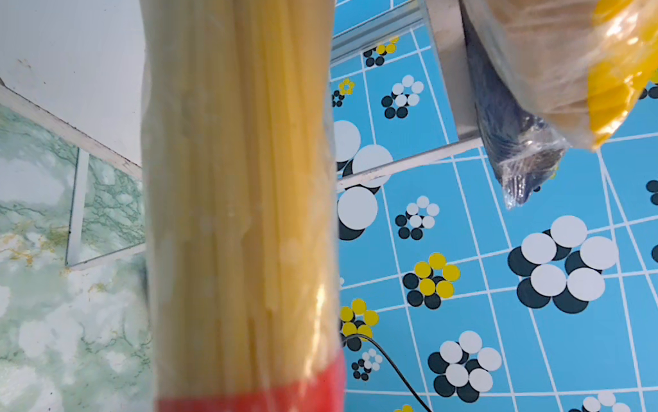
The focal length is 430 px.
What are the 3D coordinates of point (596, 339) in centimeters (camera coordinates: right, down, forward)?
(39.2, 19.0, 73.8)

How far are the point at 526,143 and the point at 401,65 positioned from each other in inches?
27.36

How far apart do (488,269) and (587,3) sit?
738 mm

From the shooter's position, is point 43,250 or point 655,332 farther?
point 655,332

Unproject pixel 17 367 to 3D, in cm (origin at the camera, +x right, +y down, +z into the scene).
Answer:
(-22.9, 11.1, 28.1)

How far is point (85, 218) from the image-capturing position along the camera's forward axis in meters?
0.374

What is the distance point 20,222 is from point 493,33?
1.149 ft

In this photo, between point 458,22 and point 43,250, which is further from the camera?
point 43,250

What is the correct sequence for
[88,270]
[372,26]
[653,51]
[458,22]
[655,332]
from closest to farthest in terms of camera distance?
1. [653,51]
2. [458,22]
3. [88,270]
4. [655,332]
5. [372,26]

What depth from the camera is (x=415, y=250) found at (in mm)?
824

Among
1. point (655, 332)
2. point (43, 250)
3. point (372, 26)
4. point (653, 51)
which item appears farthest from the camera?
point (372, 26)

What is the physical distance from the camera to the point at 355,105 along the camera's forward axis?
0.870 meters

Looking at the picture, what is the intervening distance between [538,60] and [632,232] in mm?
738

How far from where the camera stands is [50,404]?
0.982 feet

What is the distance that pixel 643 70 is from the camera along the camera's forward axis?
12.1 cm

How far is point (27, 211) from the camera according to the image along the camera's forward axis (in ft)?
1.041

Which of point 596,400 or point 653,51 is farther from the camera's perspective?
point 596,400

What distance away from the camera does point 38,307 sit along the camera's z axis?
0.308m

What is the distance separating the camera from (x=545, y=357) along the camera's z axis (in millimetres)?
756

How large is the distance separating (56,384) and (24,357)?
3.6 centimetres

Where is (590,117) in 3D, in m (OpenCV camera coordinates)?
(0.069, -0.022, 0.132)

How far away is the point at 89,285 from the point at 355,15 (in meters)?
0.646

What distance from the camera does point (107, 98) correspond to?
0.707ft
